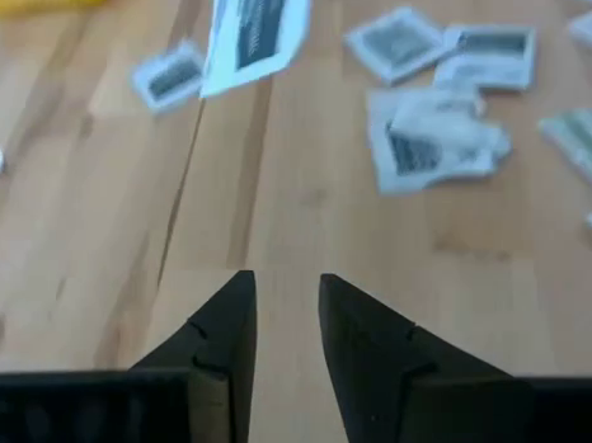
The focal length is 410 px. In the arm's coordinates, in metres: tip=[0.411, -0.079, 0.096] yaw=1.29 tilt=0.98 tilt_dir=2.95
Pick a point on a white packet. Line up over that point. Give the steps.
White packet: at (396, 43)
Spot straight below the gripper: (302, 373)
Gap right in the picture: about 0.075 m
Gap up in the picture: about 0.196 m
Picture right, in the arm's axes = (cos(yaw), sin(yaw)) = (cos(1.29), sin(1.29)) = (0.277, 0.961)
Picture up, in the arm's axes = (-sin(yaw), cos(yaw)) = (-0.961, 0.277)
Move = gap right * picture right + gap up * picture up = 0.075 * (0.277, 0.961) + 0.196 * (-0.961, 0.277) = (-0.168, 0.126) m
Target = tip + move = (0.411, -0.079) + (-0.168, 0.126) = (0.243, 0.047) m
Distance to move = sqrt((-0.168)^2 + 0.126^2) = 0.210 m
Lined up already (within 0.02 m)? 0.210 >= 0.02, so no
